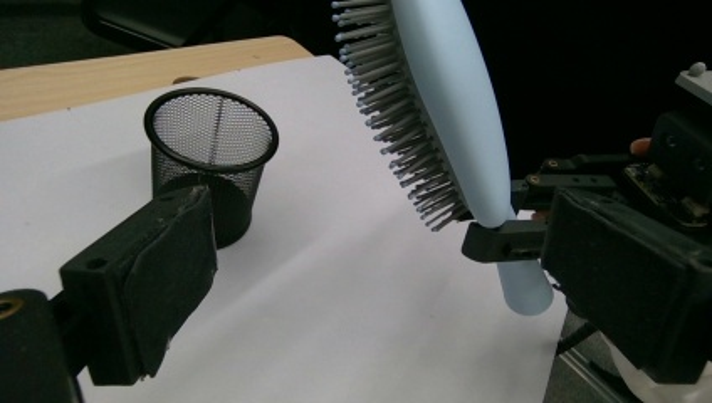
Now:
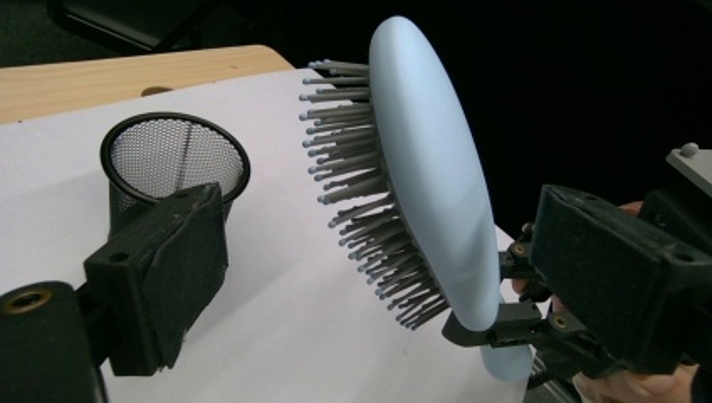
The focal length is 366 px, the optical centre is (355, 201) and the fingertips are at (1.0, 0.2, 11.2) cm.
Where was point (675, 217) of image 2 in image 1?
[689, 137]
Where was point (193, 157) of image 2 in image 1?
[225, 128]
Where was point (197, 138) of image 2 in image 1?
[228, 112]
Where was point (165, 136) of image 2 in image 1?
[199, 111]
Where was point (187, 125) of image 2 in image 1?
[218, 99]
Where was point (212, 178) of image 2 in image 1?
[244, 146]
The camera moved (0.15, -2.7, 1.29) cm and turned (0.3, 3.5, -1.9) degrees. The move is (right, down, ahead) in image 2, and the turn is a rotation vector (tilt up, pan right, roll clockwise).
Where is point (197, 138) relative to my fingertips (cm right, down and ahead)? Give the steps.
Same point in image 1: (228, 112)
Lens distortion: small
Corrected for the turn = (228, 112) rotated by (-0.3, -3.5, 1.9) degrees = (206, 107)
Parallax in y = 107 - 138 = -31 px
Pixels from centre = 107 - 201 = -94 px
Depth = (focal length · move down - pixels from centre · move ahead) / parallax = (366 · (-2.7) - (-94) · 1.29) / (-31) = (-988.2 - (-121.26)) / (-31) = -866.94 / (-31) = 28.0 cm
Right of the camera = (x - centre x) · depth / focal length = (197 - 355) · 28.0 / 366 = -12.1 cm
Down from the camera = (y - centre y) · depth / focal length = (138 - 201) · 28.0 / 366 = -4.8 cm
From the fingertips = (right, down, depth) - fingertips = (-12.1, -4.8, 28.0) - (1.0, 0.2, 11.2) = (-13.1, -5.0, 16.8) cm
Between the fingers? no
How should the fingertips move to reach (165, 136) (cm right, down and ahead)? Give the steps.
Same point in image 1: (199, 111)
Lens distortion: small
Corrected for the turn = (199, 111) rotated by (-0.3, -3.5, 1.9) degrees = (175, 105)
Parallax in y = 105 - 136 = -31 px
Pixels from centre = 105 - 201 = -96 px
Depth = (focal length · move down - pixels from centre · move ahead) / parallax = (366 · (-2.7) - (-96) · 1.29) / (-31) = (-988.2 - (-123.84)) / (-31) = -864.36 / (-31) = 27.9 cm
Right of the camera ≈ -14.7 cm
Down from the camera ≈ -5.0 cm
From the fingertips = (right, down, depth) - fingertips = (-14.7, -5.0, 27.9) - (1.0, 0.2, 11.2) = (-15.7, -5.2, 16.7) cm
Between the fingers? no
